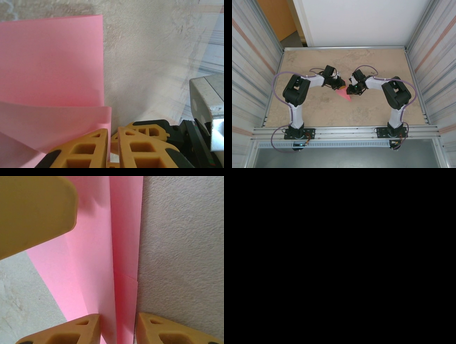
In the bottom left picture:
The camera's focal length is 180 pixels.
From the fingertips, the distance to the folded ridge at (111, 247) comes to 38 millimeters.
